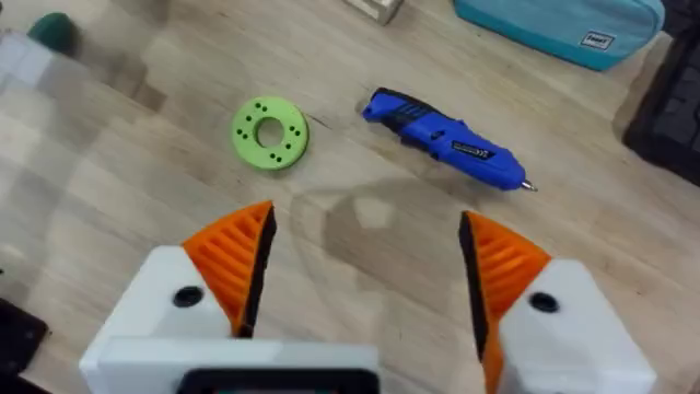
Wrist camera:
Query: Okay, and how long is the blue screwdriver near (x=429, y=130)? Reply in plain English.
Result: In the real world, the longest dimension of the blue screwdriver near (x=429, y=130) is about 19.8 cm.
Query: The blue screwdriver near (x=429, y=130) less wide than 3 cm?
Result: No.
